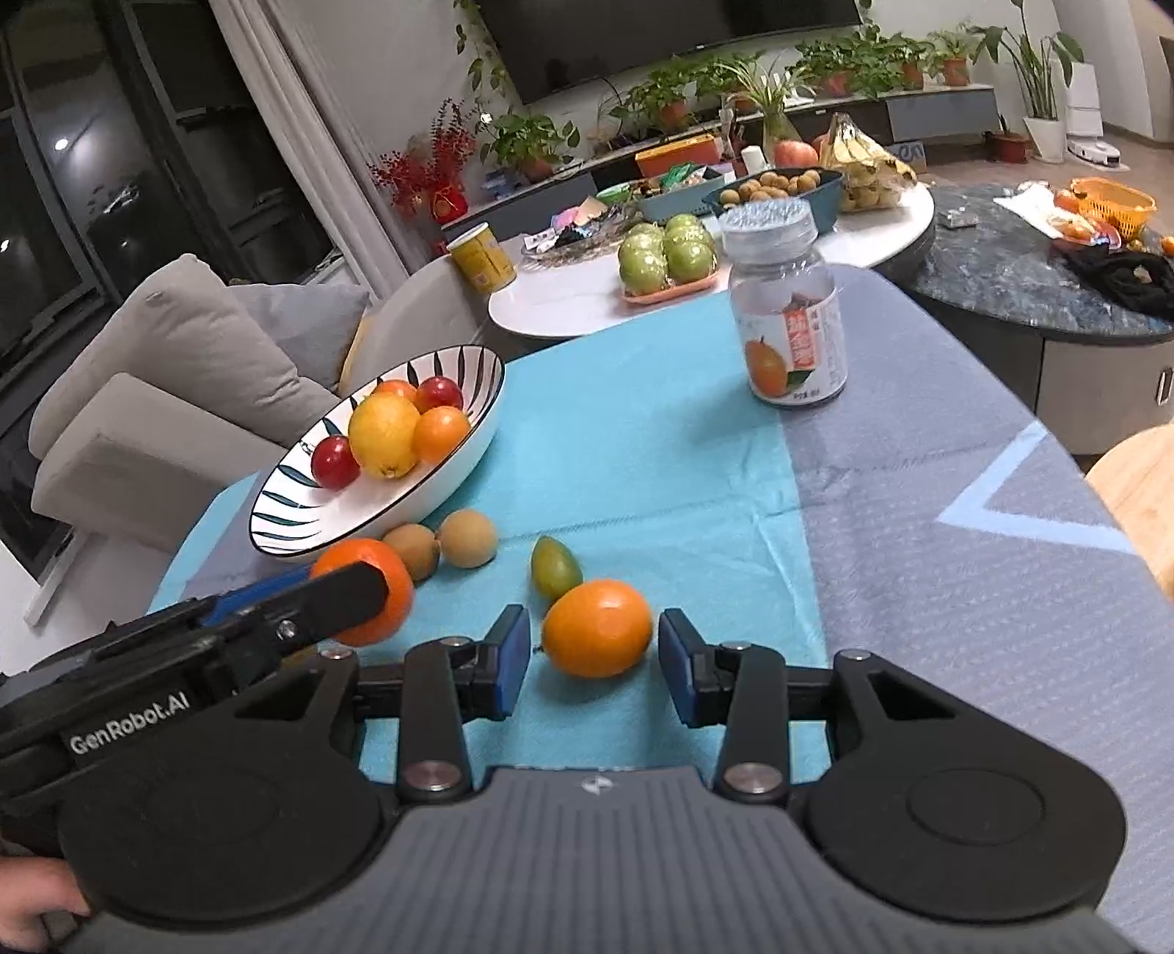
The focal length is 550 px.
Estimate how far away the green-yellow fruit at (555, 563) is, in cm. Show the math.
Real size ≈ 1.8 cm
Opposite edges: (530, 581), (571, 552)
Size in pixels = √((571 - 530)² + (581 - 552)²) = 50 px
Distance = focal length · real size / size in pixels = 550 · 1.8 / 50 = 19.8 cm
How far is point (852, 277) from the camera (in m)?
0.305
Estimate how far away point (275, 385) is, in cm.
59.0
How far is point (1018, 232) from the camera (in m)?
0.642
